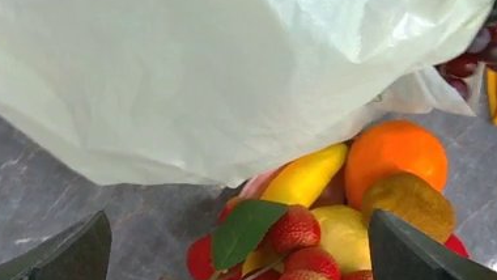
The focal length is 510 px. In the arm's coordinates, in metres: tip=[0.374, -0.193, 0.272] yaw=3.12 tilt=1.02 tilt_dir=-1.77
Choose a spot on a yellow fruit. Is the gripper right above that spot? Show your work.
Yellow fruit: pixel (345, 242)
Going straight down, the gripper lands at: (150, 221)
Offset right in the image ≈ 0.132 m
Offset up in the image ≈ -0.015 m
Image right, in the arm's axes = (cos(yaw), sin(yaw)) = (cos(3.12), sin(3.12)) = (-1.000, 0.022)
Image up, in the arm's axes = (-sin(yaw), cos(yaw)) = (-0.022, -1.000)
Move = offset right × image right + offset up × image up = 0.132 × (-1.000, 0.022) + (-0.015) × (-0.022, -1.000) = (-0.132, 0.018) m
Goal = tip + move = (0.374, -0.193) + (-0.132, 0.018) = (0.242, -0.175) m
Length of the move = √((-0.132)² + 0.018²) = 0.133 m
Lined up (within 0.02 m)? 0.133 ≥ 0.02, so no
